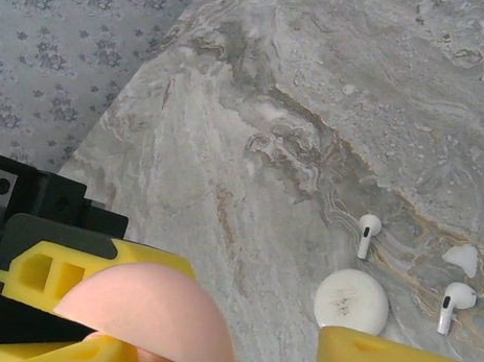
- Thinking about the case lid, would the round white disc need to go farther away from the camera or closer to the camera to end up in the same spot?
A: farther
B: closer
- B: closer
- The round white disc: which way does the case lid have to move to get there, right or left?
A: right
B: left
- A: right
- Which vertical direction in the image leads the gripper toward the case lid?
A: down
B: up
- B: up
